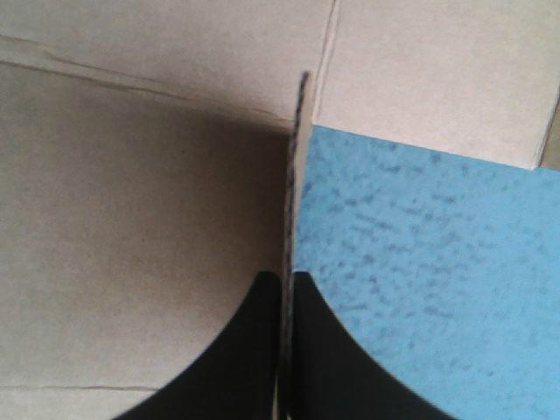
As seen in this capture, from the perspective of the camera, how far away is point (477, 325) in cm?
20.0

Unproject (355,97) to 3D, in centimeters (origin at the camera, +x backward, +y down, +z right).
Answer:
(-16.2, -3.5, 2.9)

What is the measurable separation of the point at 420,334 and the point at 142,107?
0.492ft

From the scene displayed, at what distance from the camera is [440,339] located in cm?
19.6

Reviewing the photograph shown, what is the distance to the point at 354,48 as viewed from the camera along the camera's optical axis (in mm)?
158

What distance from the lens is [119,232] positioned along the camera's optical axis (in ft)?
0.493

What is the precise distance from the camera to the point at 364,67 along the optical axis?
0.527 ft

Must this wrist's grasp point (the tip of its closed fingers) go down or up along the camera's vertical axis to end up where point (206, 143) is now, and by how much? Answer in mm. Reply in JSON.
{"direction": "up", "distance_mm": 49}

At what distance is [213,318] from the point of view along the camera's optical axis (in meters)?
0.165

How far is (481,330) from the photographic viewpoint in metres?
0.201

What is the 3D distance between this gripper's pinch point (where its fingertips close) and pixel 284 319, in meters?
0.016

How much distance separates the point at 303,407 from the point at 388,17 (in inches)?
5.44

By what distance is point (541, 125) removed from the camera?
0.185m

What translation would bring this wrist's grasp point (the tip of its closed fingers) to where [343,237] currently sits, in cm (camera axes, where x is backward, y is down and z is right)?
(-5.1, -1.3, 2.5)

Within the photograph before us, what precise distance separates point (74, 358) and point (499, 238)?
178mm

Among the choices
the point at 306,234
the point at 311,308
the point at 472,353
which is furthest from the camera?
the point at 472,353

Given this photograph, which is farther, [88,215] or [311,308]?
[88,215]

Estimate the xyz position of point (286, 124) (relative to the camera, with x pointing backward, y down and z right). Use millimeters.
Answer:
(-157, -24, 3)

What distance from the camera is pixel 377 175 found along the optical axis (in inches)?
6.73

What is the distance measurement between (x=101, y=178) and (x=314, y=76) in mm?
82

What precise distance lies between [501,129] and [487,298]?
7.7 centimetres

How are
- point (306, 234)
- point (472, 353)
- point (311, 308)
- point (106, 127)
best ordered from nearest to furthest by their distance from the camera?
point (311, 308)
point (106, 127)
point (306, 234)
point (472, 353)

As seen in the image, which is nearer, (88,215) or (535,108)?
(88,215)

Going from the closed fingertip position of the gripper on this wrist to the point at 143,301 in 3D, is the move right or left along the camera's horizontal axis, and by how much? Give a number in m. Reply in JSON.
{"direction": "left", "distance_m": 0.051}

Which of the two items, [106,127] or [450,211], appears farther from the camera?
[450,211]

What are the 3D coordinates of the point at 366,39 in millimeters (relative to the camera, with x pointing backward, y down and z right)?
(-159, -55, 32)

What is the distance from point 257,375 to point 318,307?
0.029 m
